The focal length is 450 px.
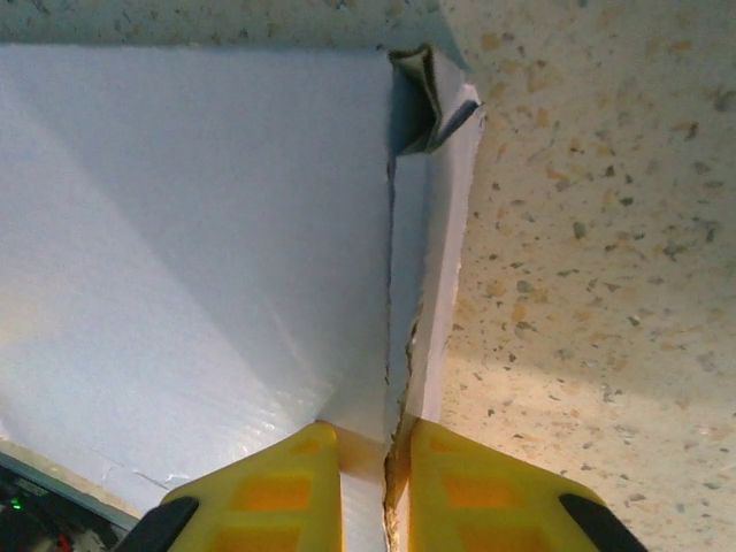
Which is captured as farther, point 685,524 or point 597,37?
point 685,524

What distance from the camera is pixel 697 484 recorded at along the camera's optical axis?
0.311 feet

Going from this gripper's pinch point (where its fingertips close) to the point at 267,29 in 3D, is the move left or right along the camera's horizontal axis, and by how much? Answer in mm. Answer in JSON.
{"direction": "left", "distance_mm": 21}

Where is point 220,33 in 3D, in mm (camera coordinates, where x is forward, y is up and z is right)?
(93, 51, -31)

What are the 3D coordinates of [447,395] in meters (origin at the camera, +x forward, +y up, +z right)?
(0.114, -0.029, 0.020)

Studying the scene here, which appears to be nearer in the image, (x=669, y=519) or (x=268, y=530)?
(x=268, y=530)

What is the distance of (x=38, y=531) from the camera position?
37.0cm

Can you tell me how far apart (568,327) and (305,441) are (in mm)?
56

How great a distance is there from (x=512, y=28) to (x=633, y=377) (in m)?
0.069

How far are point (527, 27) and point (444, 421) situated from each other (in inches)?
3.63

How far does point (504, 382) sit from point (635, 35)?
0.072m

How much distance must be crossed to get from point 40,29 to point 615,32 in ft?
0.438

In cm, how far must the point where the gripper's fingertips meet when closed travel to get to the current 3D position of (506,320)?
3.8

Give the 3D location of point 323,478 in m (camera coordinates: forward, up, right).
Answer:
(0.069, -0.030, -0.007)

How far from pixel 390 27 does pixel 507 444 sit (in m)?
0.098

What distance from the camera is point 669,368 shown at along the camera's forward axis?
8.5 centimetres

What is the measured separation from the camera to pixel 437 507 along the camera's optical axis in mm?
61

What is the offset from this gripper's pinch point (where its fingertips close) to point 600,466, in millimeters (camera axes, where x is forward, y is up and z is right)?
(11, -9, 52)

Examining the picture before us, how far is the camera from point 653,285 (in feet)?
0.259

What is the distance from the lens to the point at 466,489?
0.234ft

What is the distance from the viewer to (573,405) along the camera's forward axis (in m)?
0.099

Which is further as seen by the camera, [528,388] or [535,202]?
[528,388]

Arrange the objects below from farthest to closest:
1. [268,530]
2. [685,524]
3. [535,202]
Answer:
[685,524]
[535,202]
[268,530]

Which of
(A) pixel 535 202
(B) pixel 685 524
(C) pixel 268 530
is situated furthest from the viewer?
(B) pixel 685 524

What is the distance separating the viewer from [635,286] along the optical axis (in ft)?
0.264

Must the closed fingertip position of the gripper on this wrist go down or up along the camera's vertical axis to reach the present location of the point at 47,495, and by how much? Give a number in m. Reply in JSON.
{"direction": "down", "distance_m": 0.149}

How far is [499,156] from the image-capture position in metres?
0.080
